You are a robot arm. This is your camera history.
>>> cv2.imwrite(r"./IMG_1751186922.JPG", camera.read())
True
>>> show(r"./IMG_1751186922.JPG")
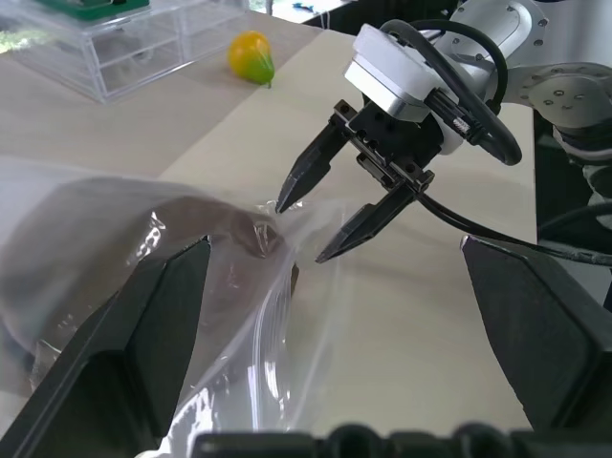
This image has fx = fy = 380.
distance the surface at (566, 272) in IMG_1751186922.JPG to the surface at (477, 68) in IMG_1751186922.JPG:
18.8 cm
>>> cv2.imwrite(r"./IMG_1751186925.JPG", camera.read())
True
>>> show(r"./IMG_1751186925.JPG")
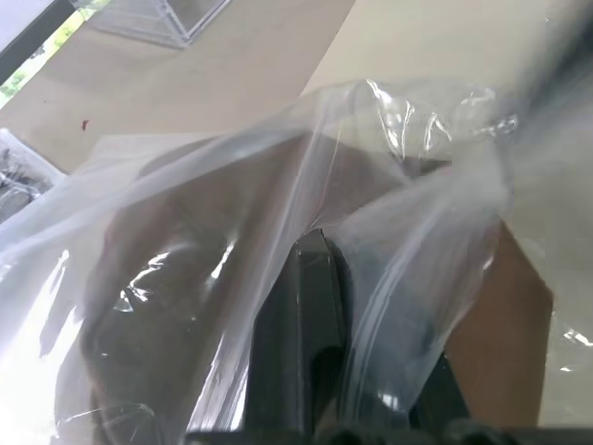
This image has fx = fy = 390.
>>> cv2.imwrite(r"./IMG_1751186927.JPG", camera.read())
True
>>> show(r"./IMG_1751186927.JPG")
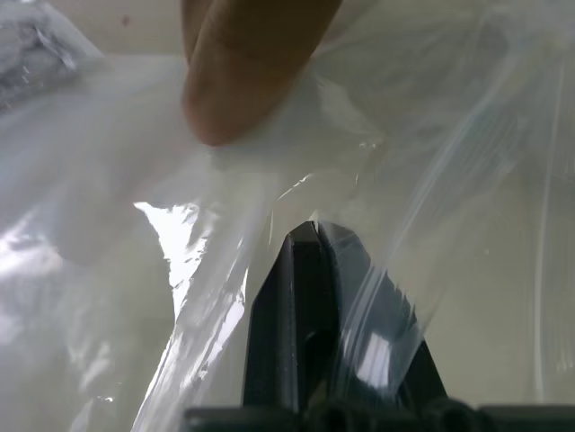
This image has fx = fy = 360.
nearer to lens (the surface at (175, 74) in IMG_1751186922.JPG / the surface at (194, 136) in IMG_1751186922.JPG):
The surface at (194, 136) in IMG_1751186922.JPG
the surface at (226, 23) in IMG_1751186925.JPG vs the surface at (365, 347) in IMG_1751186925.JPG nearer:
The surface at (365, 347) in IMG_1751186925.JPG
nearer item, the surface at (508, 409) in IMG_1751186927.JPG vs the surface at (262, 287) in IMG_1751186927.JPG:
The surface at (508, 409) in IMG_1751186927.JPG
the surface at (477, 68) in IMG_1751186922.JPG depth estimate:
22.1 cm
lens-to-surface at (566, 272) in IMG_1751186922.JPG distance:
7.3 cm
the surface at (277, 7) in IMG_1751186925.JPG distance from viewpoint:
31.8 cm
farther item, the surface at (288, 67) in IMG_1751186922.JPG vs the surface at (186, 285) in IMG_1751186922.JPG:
The surface at (288, 67) in IMG_1751186922.JPG
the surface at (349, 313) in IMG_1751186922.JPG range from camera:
28.4 cm
